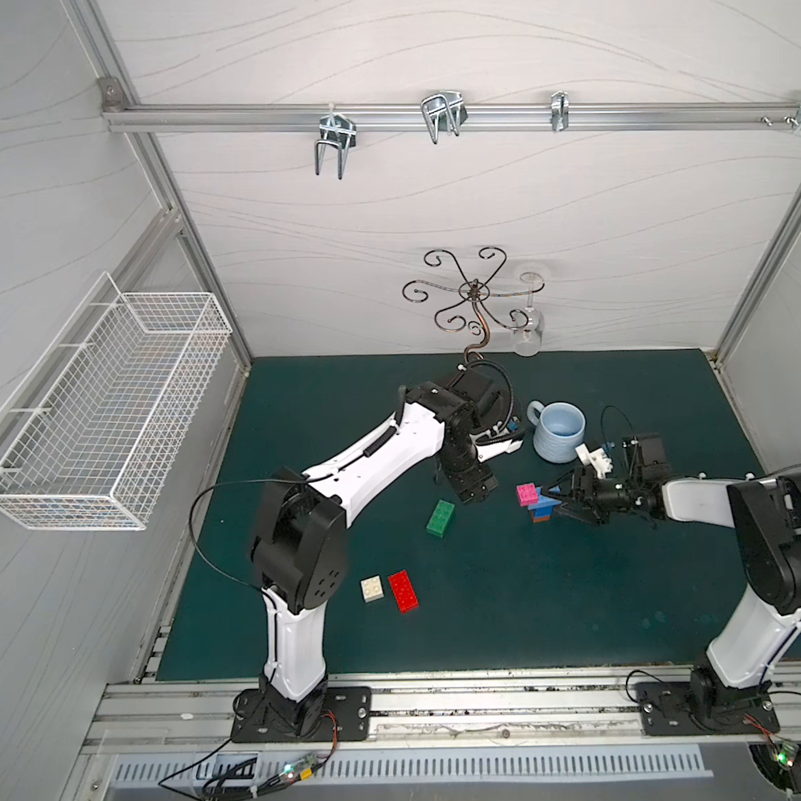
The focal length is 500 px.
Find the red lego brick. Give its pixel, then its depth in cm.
(406, 597), 84.9 cm
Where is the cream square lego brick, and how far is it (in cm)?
(372, 589), 85.8 cm
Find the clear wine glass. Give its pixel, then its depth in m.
(528, 333), 1.015 m
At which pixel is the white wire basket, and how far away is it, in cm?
(92, 438), 69.4 cm
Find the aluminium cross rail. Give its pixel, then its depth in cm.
(115, 117), 78.3 cm
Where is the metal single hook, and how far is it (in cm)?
(560, 117), 79.5 cm
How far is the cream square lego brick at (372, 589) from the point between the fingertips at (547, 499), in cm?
34.9
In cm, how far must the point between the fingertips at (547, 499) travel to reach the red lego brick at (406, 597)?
30.5
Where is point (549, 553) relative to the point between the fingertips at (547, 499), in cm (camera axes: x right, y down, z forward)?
0.3, 9.9, -0.5
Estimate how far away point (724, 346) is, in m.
1.23
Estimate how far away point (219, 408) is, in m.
1.18
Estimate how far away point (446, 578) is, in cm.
88.9
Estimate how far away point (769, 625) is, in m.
0.55
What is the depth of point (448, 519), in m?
0.95
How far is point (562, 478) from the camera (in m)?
0.89
